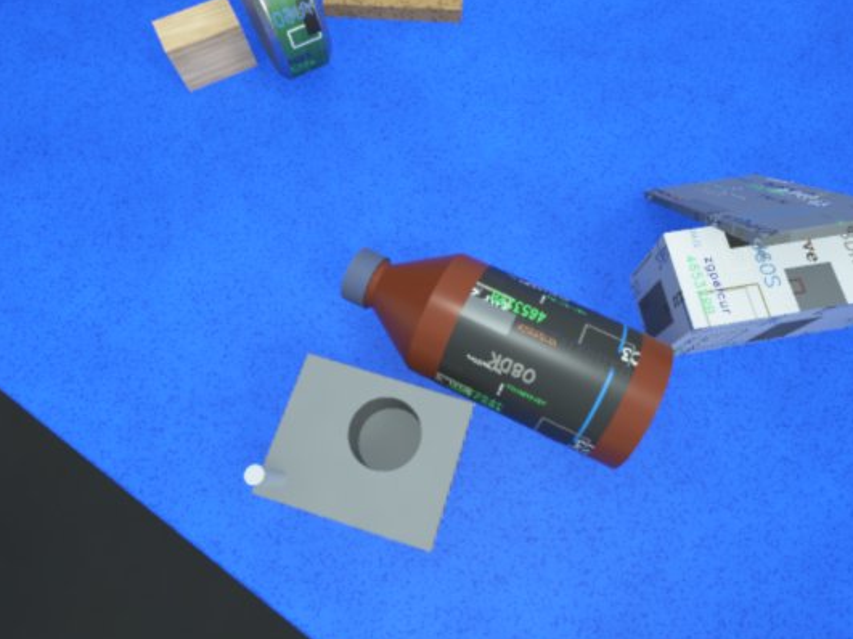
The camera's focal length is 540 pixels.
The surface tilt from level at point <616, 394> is 17°.
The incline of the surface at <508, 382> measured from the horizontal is 46°.
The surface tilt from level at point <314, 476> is 0°.
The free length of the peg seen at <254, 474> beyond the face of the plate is 3.2 centimeters.
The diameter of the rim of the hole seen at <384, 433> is 3.3 centimeters.
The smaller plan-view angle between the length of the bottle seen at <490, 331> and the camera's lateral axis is 27°.
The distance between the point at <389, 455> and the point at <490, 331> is 8.3 centimeters.
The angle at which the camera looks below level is 71°.
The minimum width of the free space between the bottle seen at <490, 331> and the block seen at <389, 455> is 0.4 centimeters.
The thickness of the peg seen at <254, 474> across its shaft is 0.7 centimeters.
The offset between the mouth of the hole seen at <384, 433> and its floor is 3.0 centimeters.
